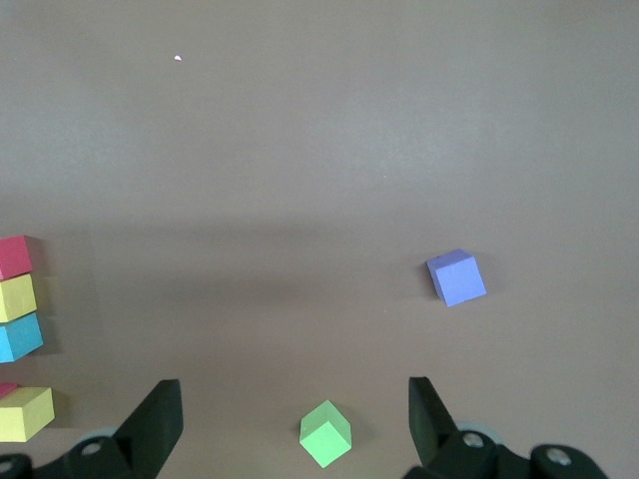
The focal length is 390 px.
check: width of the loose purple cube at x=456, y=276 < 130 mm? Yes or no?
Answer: Yes.
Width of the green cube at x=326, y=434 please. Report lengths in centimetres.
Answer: 8.1
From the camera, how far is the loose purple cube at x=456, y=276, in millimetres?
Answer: 548
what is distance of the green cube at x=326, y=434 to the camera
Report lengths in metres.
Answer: 0.594
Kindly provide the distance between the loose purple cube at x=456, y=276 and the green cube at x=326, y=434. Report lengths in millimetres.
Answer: 312
